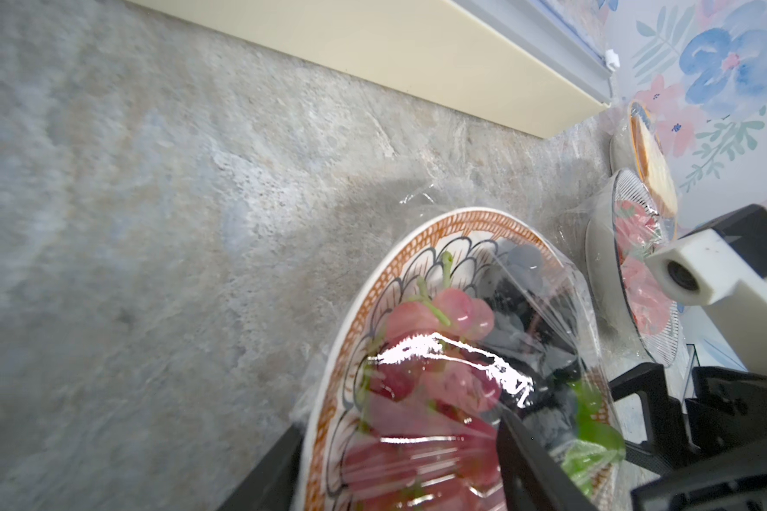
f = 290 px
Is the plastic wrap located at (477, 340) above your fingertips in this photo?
yes
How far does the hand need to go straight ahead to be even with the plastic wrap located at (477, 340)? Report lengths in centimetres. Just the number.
2.9
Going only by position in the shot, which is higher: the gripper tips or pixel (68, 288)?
pixel (68, 288)
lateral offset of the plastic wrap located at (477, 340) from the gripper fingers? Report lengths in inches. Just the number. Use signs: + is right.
1.1
